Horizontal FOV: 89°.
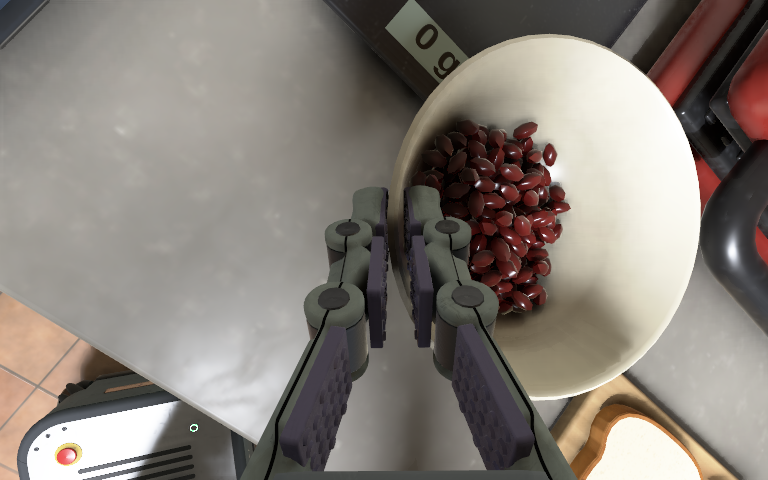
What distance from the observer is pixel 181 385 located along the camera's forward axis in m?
0.22

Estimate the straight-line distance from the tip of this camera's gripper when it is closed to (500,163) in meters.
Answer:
0.07

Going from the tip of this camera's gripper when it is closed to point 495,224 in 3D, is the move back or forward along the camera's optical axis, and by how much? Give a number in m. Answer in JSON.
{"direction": "forward", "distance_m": 0.031}

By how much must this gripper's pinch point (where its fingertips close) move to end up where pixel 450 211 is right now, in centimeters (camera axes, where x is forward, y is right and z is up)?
(3.3, 2.5, 1.1)

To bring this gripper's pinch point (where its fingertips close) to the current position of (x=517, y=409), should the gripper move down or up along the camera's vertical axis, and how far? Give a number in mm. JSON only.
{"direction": "down", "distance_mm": 32}

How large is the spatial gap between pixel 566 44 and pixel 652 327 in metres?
0.12

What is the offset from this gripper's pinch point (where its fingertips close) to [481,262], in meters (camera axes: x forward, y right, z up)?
(0.030, 0.038, -0.011)

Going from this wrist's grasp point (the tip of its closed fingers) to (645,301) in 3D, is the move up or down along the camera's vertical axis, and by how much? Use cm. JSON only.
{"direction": "down", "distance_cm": 2.9}

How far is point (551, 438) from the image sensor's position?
0.238 ft

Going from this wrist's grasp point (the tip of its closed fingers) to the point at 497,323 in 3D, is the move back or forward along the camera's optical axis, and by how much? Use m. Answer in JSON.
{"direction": "forward", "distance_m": 0.051}

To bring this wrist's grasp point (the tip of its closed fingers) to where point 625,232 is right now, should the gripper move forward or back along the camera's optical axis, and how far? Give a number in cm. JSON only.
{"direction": "forward", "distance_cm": 5.1}

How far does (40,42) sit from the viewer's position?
0.623ft

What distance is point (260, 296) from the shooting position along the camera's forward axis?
0.23 m

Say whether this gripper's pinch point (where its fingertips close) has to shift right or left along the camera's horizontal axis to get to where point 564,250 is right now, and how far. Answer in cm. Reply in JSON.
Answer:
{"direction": "right", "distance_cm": 9.1}

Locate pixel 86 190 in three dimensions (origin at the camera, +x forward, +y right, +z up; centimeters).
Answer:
(19.9, -15.2, 2.5)

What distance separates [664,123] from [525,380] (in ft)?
0.40

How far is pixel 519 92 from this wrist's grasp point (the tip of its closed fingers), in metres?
0.09

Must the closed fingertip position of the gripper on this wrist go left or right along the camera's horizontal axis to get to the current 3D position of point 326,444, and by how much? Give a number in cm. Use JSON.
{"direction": "left", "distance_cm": 1.7}

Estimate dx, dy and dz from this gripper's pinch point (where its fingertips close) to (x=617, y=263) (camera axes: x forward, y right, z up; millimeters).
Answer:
(51, 110, -13)

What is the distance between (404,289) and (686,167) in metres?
0.13
